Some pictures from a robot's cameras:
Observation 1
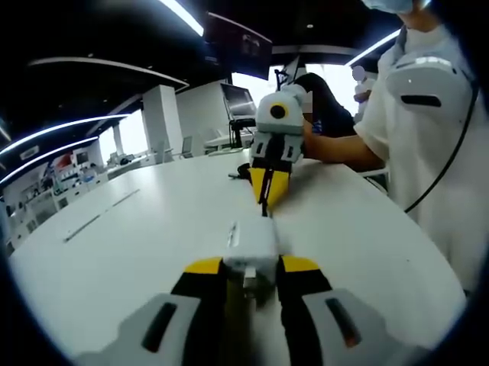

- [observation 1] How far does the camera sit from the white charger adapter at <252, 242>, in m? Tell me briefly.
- Depth: 0.101 metres.
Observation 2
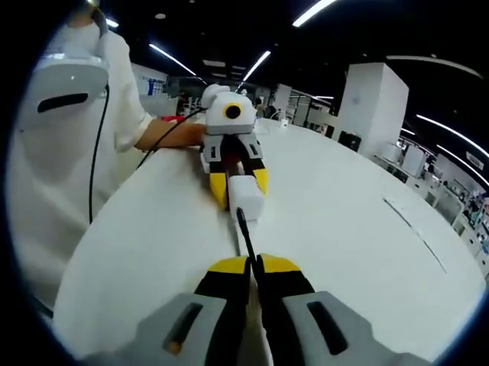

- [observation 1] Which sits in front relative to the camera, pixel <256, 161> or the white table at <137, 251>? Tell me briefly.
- The white table at <137, 251>, I think.
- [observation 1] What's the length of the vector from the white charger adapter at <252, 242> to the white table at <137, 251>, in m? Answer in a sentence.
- I get 0.152 metres.
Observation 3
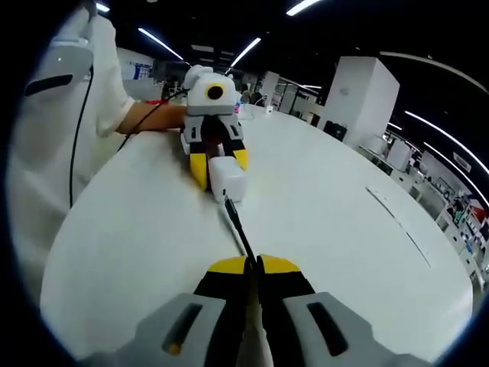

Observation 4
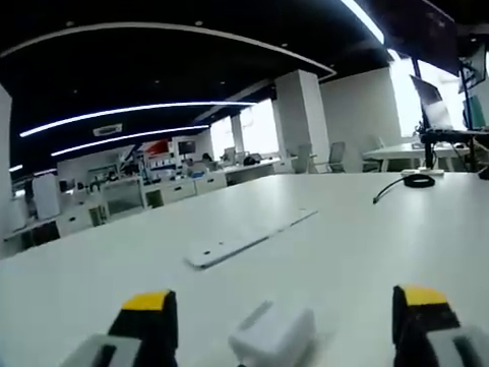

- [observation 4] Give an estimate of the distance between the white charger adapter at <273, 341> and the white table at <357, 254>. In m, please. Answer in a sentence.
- The distance is about 0.177 metres.
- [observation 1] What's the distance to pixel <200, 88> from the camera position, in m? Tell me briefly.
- Roughly 4.233 metres.
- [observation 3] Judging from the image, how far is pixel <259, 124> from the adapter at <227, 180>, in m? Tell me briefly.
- Roughly 0.557 metres.
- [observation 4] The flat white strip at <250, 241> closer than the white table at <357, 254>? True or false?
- False.
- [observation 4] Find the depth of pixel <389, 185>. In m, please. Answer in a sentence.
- I'd estimate 0.462 metres.
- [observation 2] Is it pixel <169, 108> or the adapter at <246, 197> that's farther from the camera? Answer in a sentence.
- My answer is pixel <169, 108>.
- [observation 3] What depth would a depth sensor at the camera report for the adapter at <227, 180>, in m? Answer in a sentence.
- I'd estimate 0.165 metres.
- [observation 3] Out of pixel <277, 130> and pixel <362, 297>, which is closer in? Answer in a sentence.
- Pretty sure it's pixel <362, 297>.
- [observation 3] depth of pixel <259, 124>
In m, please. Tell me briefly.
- Looks like 0.656 metres.
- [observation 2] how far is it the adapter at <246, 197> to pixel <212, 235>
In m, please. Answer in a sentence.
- It's about 0.054 metres.
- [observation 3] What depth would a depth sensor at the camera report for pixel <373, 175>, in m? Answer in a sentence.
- It's roughly 0.540 metres from the lens.
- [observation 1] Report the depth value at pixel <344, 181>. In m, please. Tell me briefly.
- Somewhere near 0.249 metres.
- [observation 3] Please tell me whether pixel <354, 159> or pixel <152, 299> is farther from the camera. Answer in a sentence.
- I'd go with pixel <354, 159>.
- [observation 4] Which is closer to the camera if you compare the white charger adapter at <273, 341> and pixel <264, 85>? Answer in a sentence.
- The closer one is the white charger adapter at <273, 341>.
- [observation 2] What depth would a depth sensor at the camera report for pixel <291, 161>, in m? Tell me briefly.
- 0.428 metres, roughly.
